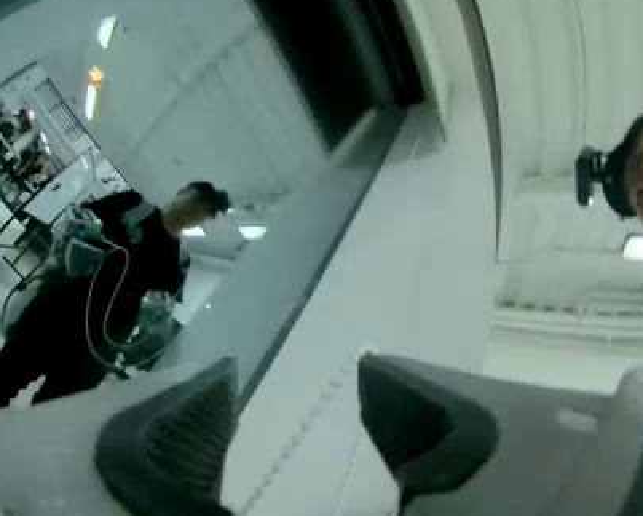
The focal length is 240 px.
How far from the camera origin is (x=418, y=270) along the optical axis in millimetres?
449

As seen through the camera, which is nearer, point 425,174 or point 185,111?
point 425,174

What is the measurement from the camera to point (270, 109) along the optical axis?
167.7cm

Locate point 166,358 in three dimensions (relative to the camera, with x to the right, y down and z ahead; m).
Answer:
(-0.410, 0.283, 0.548)

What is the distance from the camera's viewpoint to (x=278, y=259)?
0.643 meters

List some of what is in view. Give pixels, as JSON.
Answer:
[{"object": "chain", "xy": [305, 425]}]

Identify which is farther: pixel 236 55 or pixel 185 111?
pixel 185 111

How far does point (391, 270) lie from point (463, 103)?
0.904m

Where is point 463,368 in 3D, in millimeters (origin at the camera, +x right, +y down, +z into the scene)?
(205, 158, 313)

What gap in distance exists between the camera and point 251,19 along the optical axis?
1.134 m

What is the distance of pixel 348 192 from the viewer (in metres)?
0.721

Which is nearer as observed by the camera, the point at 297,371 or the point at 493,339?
the point at 297,371

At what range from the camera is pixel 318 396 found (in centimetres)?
36.3

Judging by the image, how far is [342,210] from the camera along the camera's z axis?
0.672 metres

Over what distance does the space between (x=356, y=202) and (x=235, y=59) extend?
1700 mm

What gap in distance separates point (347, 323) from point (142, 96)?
3.116 m

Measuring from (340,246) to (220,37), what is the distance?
191.5cm

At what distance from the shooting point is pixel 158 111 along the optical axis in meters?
1.981
